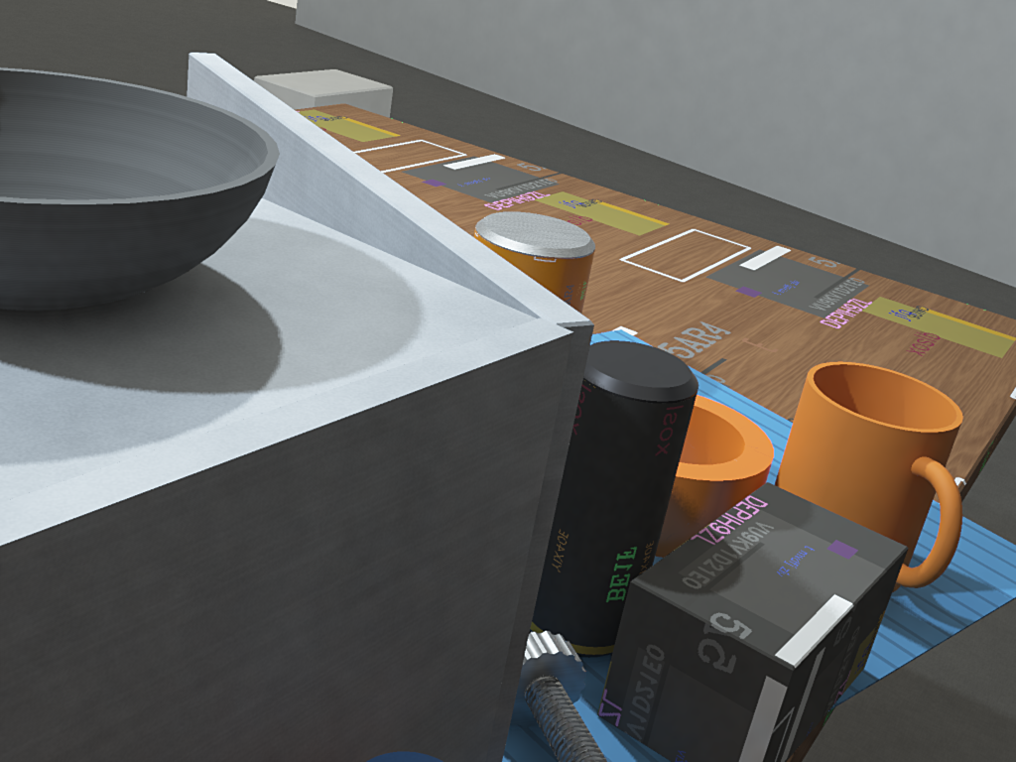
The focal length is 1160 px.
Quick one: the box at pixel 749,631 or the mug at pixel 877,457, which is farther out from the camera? the mug
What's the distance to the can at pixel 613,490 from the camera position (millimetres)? 472mm
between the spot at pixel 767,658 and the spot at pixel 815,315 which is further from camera the spot at pixel 815,315
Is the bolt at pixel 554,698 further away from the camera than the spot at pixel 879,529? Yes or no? no
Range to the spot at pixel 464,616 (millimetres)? 339mm
